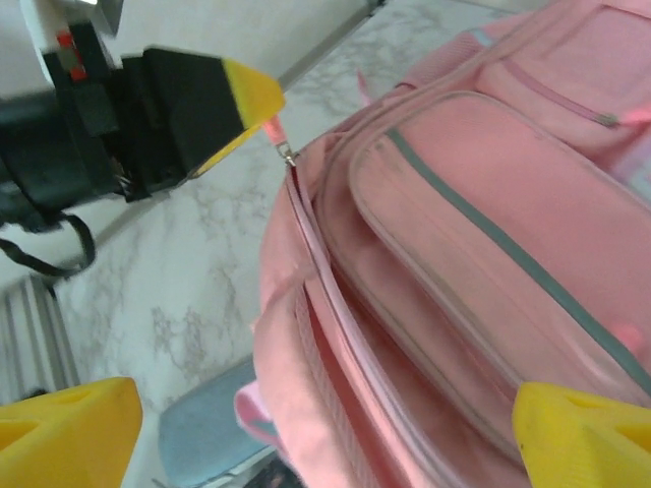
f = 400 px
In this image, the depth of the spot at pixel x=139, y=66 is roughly 0.186 m.
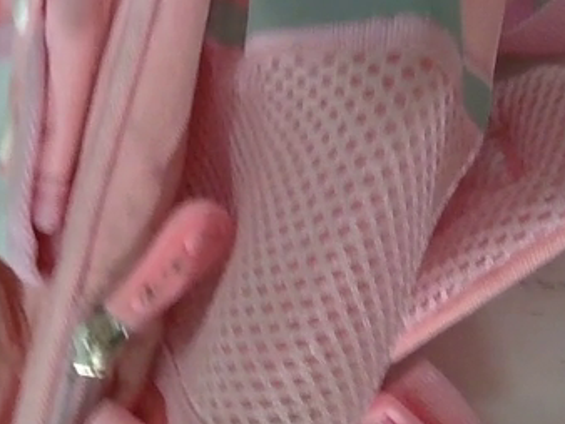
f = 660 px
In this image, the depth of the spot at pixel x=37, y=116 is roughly 0.147 m.
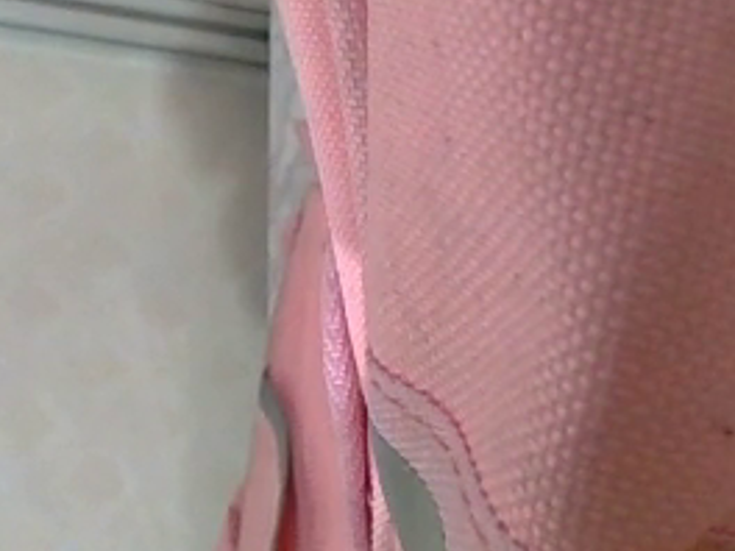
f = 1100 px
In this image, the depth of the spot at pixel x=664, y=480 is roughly 0.059 m.
